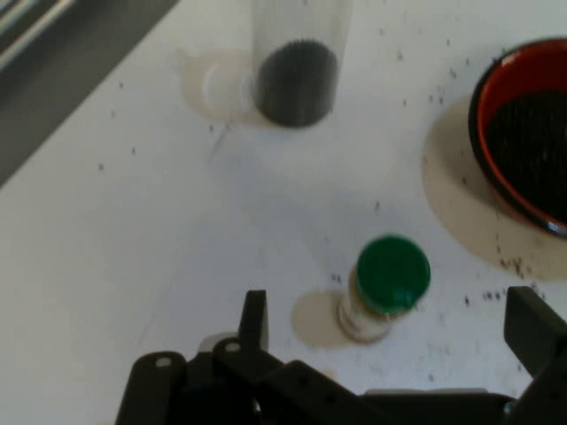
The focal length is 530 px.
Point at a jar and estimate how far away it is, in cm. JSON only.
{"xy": [391, 276], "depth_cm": 26.5}
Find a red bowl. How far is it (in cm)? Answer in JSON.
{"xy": [534, 66], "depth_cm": 38.6}
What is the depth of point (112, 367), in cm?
34.3
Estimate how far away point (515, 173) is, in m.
0.380
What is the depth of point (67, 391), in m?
0.337
